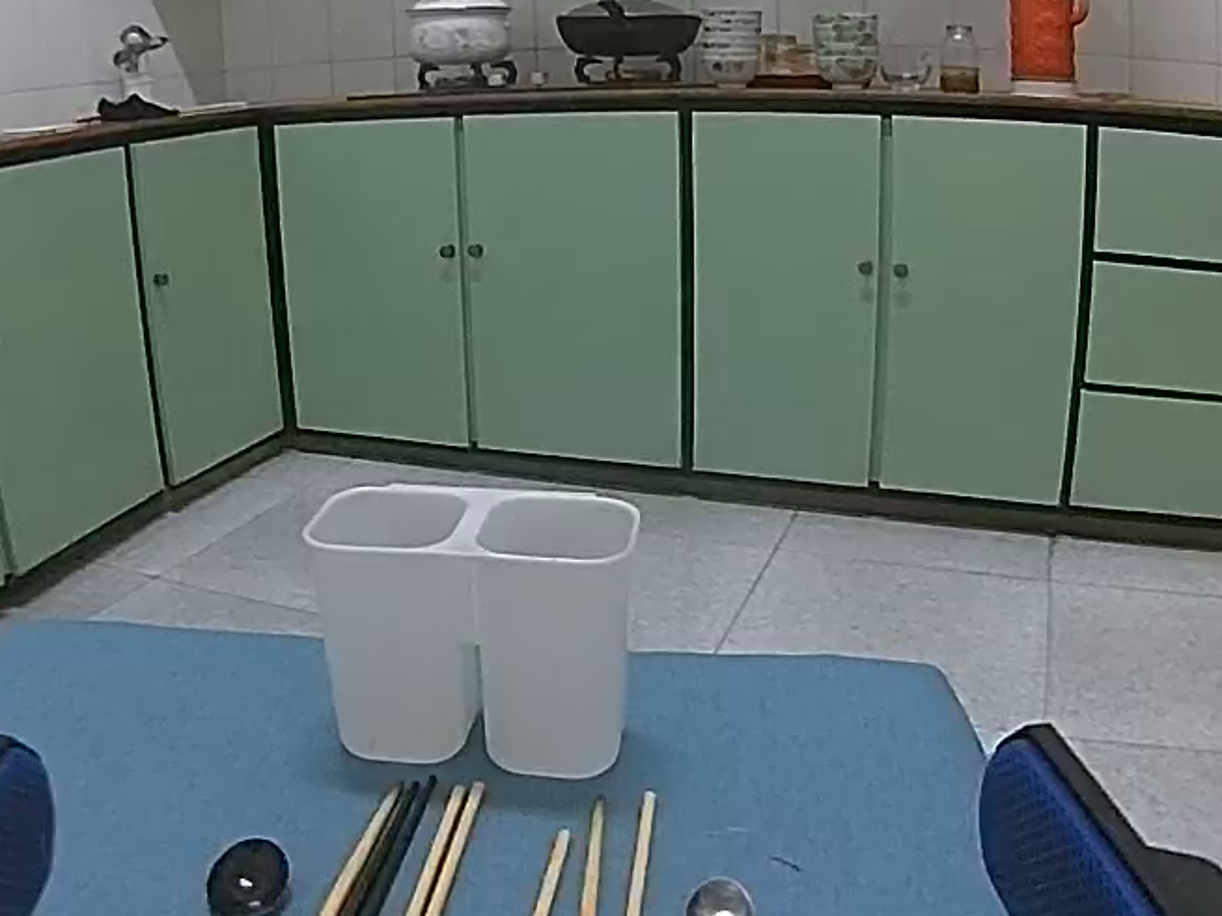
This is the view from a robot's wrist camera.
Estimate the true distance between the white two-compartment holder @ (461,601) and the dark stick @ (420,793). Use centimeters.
I'd say 9.8 cm.
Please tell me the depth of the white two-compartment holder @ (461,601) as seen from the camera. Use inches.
Approximately 20.3 in.
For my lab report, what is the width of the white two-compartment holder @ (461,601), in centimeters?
It's about 14.3 cm across.
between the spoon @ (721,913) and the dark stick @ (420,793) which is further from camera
It's the dark stick.
